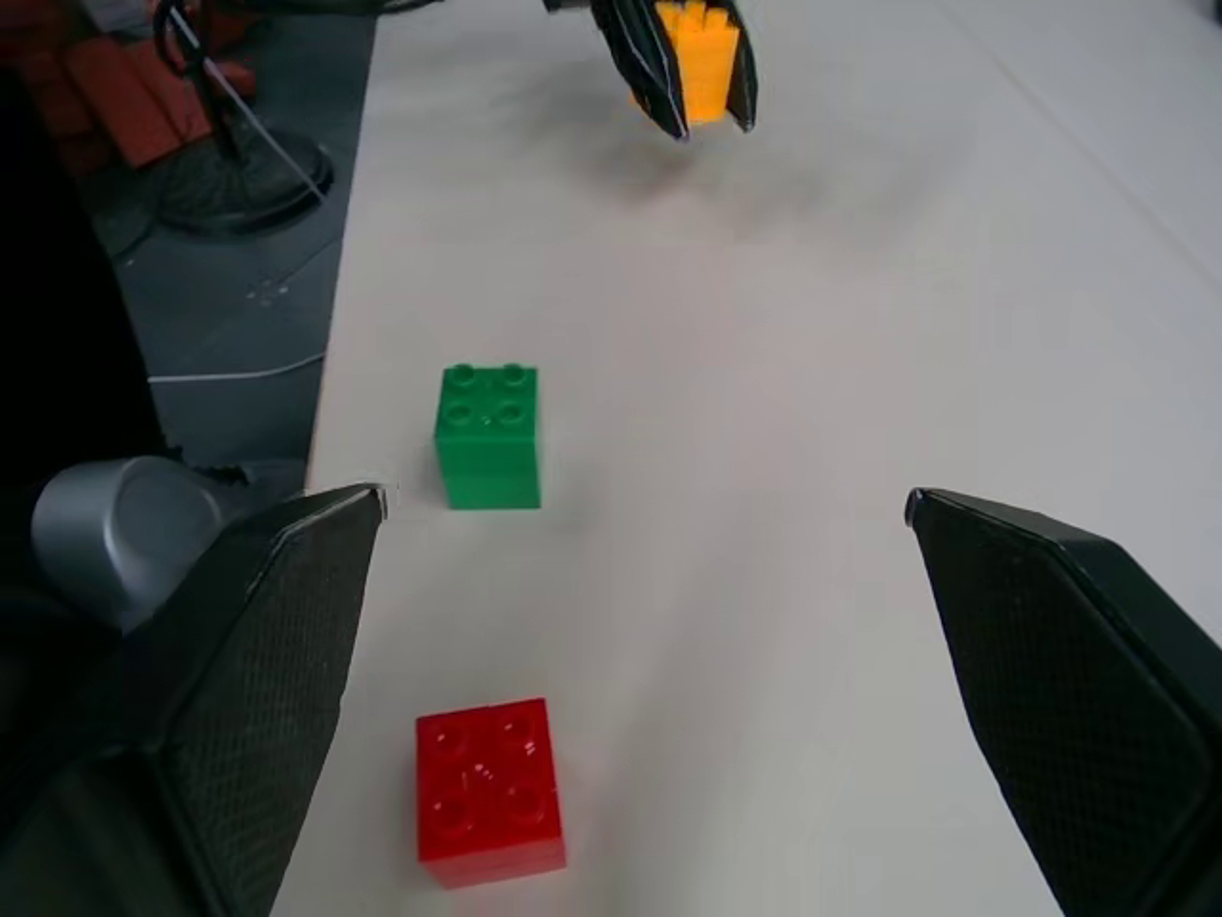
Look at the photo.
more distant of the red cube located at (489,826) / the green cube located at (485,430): the green cube
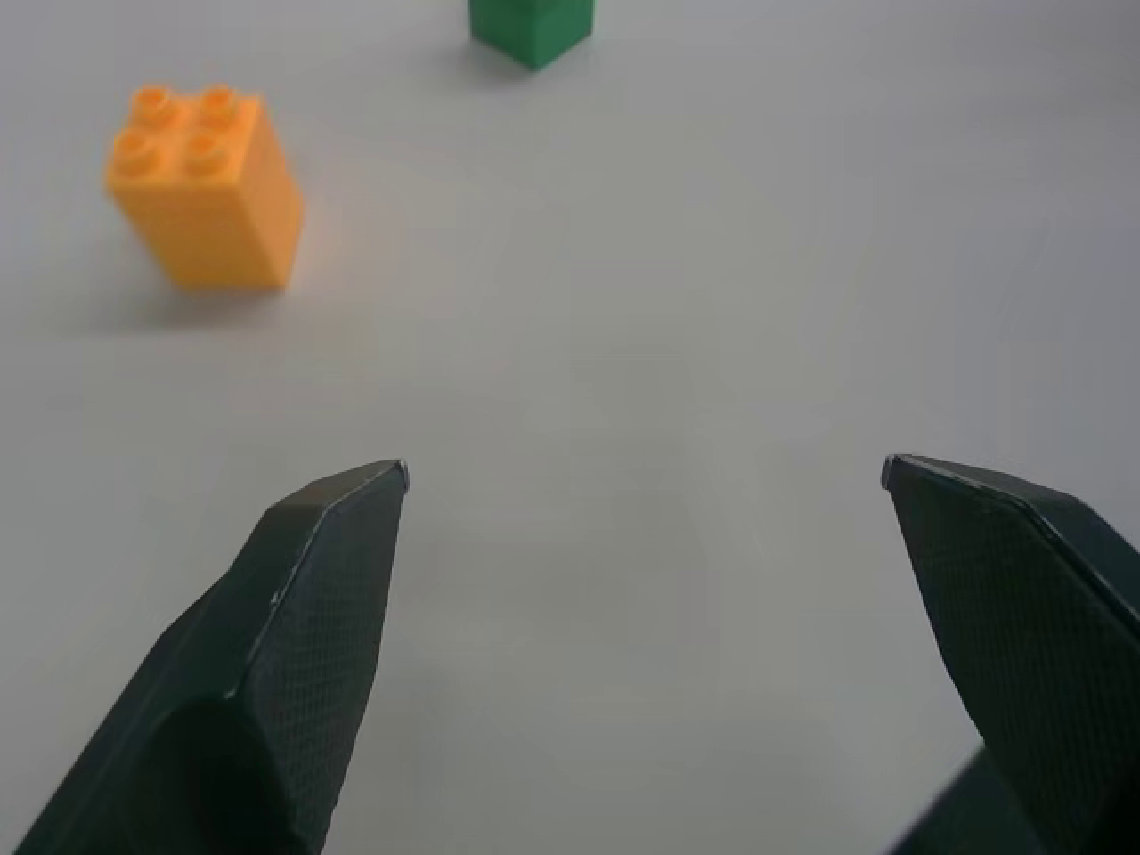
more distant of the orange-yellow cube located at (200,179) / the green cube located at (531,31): the green cube
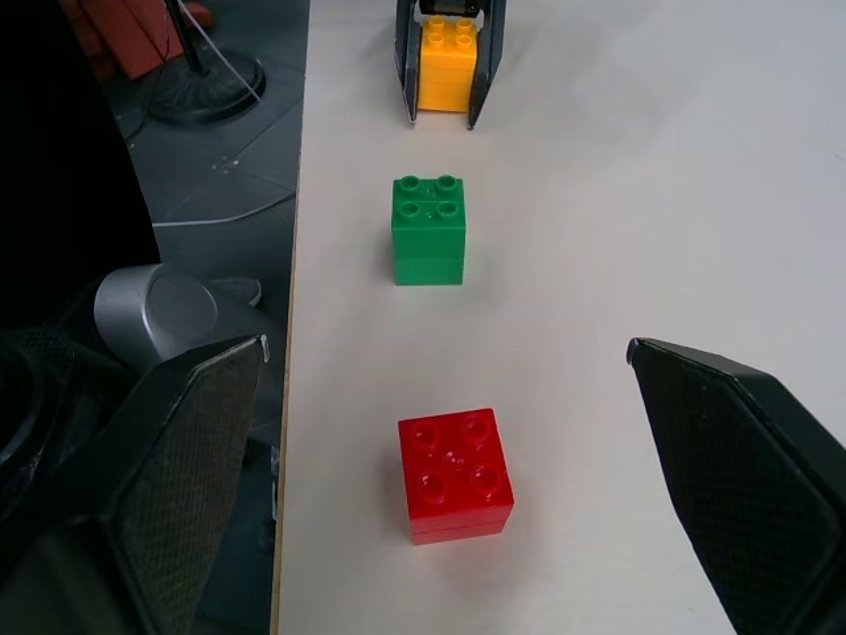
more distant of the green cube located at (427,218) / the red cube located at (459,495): the green cube
